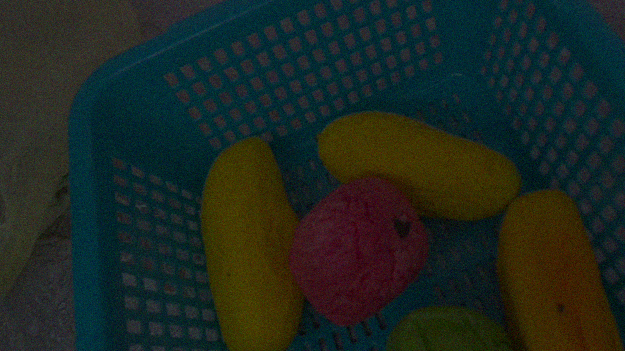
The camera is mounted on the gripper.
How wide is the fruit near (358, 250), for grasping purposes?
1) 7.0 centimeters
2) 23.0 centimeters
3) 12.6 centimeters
1

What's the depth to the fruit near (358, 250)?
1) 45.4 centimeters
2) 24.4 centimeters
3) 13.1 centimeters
2

